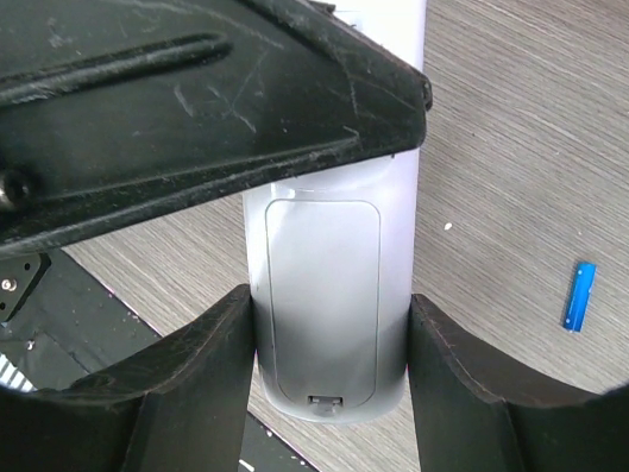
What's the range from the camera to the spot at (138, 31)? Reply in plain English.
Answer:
Judging by eye, the spot at (138, 31) is 0.072 metres from the camera.
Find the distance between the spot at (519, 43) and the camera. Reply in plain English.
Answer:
From where the picture was taken, the spot at (519, 43) is about 0.304 metres away.
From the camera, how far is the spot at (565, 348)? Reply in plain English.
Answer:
From the lens, the spot at (565, 348) is about 0.282 metres away.
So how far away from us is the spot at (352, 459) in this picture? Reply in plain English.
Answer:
The depth of the spot at (352, 459) is 0.314 metres.
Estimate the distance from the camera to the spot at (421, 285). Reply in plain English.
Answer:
The spot at (421, 285) is at a depth of 0.310 metres.
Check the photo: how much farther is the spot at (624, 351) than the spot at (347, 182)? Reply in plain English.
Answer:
Compared with the spot at (347, 182), the spot at (624, 351) is farther from the lens by 0.166 metres.
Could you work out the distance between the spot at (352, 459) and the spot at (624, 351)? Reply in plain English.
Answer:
As the crow flies, the spot at (352, 459) to the spot at (624, 351) is 0.188 metres.
